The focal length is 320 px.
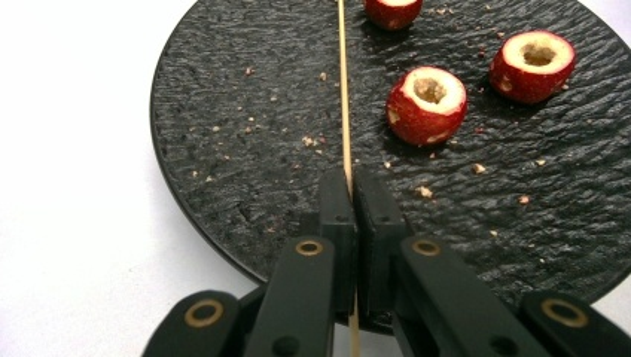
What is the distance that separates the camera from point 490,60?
0.16 m

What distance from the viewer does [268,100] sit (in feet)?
0.46

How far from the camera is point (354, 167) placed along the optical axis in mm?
122

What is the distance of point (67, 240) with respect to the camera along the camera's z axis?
0.406 feet

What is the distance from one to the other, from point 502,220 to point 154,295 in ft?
0.42

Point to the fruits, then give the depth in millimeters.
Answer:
(426, 104), 124 millimeters

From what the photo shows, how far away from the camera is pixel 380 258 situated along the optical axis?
76 millimetres

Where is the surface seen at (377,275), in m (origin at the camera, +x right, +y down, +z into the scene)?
(0.015, 0.023, 0.077)

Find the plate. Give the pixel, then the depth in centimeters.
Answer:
(246, 149), 12.6 centimeters

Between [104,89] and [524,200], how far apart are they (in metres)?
0.20

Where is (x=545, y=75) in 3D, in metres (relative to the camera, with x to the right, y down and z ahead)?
(0.093, -0.042, 0.129)

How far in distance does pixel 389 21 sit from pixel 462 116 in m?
0.07

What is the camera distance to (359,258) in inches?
3.32

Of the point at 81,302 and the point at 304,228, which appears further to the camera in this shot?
the point at 81,302

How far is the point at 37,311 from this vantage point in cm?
11.2

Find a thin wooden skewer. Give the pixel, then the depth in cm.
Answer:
(344,97), 13.9 cm

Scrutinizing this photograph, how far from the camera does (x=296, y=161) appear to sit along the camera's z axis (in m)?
0.13

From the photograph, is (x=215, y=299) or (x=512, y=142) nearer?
(x=215, y=299)

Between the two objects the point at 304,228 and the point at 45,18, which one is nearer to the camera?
the point at 304,228

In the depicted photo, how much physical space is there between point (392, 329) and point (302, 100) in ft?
0.33
